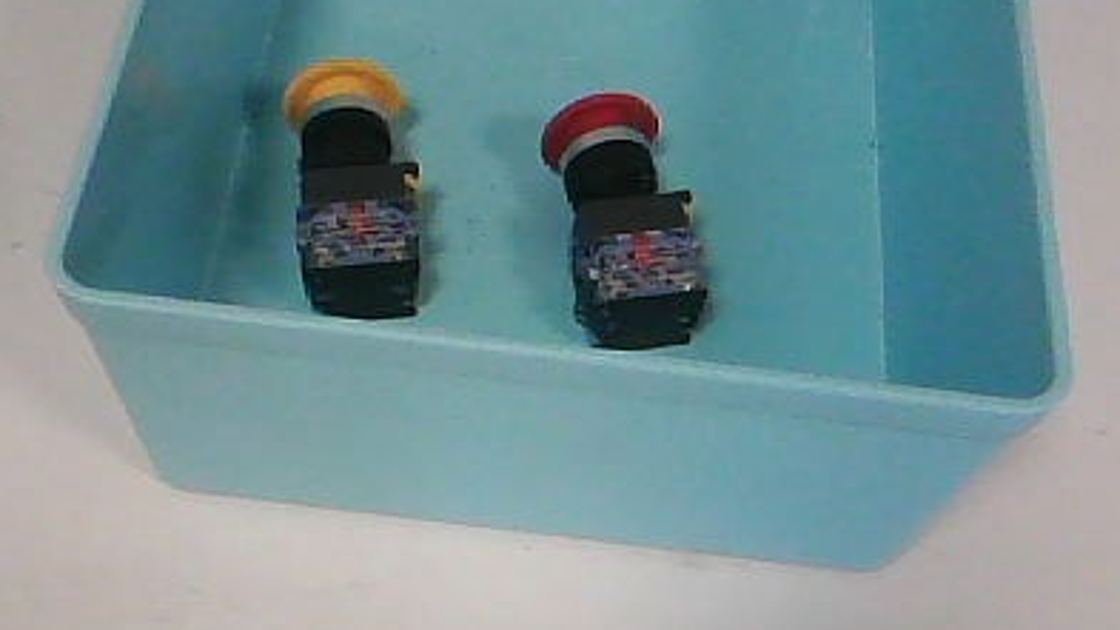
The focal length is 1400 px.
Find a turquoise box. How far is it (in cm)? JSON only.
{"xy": [822, 27], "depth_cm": 51.2}
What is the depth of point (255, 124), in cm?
47.6
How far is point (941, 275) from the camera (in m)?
0.40
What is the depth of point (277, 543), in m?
0.40
